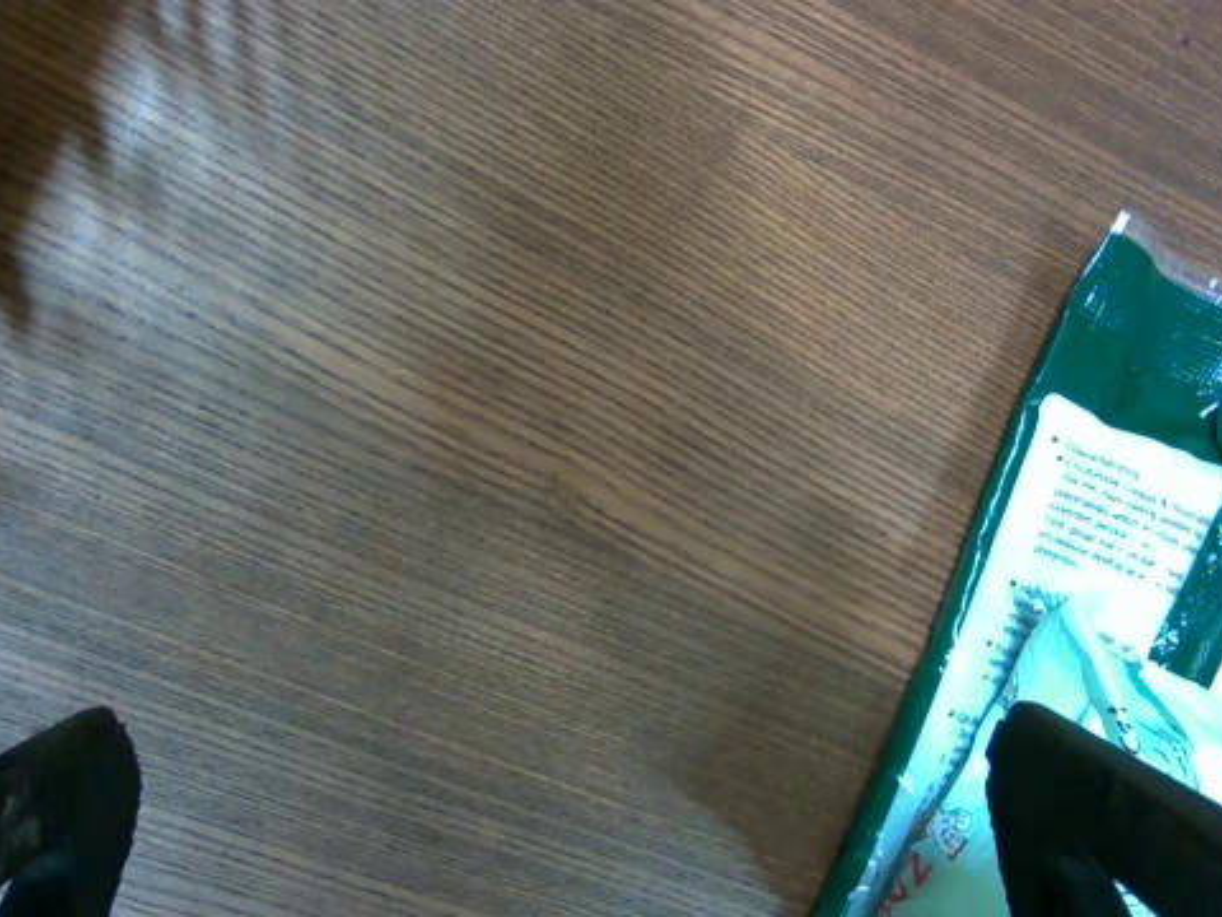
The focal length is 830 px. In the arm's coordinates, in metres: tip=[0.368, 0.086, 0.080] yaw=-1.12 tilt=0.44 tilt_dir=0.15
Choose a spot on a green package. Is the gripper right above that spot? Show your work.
Green package: pixel (1179, 505)
Going straight down, the gripper lands at: (506, 592)
Offset right in the picture: about 0.166 m
Offset up in the picture: about 0.020 m
Picture right, in the arm's axes = (cos(yaw), sin(yaw)) = (cos(-1.12), sin(-1.12)) = (0.436, -0.900)
Picture up, in the arm's axes = (-sin(yaw), cos(yaw)) = (0.900, 0.436)
Move = offset right * picture right + offset up * picture up = 0.166 * (0.436, -0.900) + 0.020 * (0.900, 0.436) = (0.090, -0.141) m
New position = tip + move = (0.368, 0.086) + (0.090, -0.141) = (0.458, -0.055) m
Distance to move = sqrt(0.090^2 + (-0.141)^2) = 0.167 m
Lined up (within 0.02 m)? 0.167 >= 0.02, so no
